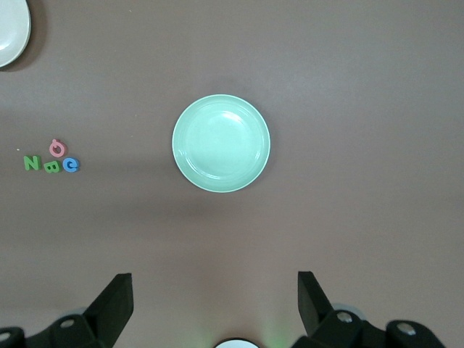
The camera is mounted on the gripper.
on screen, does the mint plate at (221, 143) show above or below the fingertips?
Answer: above
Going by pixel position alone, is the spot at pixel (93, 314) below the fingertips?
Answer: yes
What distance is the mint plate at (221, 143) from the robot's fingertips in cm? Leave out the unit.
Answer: 44.2
